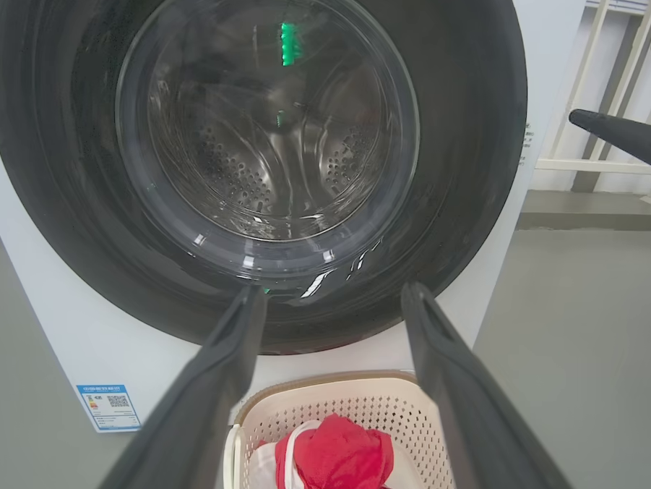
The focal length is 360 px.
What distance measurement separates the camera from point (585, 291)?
0.973 metres

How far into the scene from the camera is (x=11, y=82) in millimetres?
275

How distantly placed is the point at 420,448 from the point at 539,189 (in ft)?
4.283

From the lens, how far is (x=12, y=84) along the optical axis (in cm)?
27.6

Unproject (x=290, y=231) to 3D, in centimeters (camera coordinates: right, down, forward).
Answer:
(-4.4, -1.6, 45.8)

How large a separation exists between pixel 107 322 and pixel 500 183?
490mm

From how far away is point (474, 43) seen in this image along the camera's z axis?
0.955 feet

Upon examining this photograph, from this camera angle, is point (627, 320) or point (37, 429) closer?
point (37, 429)

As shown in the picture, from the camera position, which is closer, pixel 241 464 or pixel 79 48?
pixel 79 48

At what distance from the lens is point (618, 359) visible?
75.8 cm

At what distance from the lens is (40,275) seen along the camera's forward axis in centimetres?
40.8

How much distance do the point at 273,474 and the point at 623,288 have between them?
1082 mm

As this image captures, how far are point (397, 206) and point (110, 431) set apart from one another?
0.565 metres

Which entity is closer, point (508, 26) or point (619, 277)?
point (508, 26)

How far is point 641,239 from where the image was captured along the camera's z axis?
1253 millimetres

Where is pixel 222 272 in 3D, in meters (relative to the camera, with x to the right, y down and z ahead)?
(-0.125, 0.034, 0.436)

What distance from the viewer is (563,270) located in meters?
1.061

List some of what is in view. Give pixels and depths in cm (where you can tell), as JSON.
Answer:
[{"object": "perforated steel drum", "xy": [268, 150]}, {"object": "big white front-loading washing machine", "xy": [88, 346], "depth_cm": 47.0}]
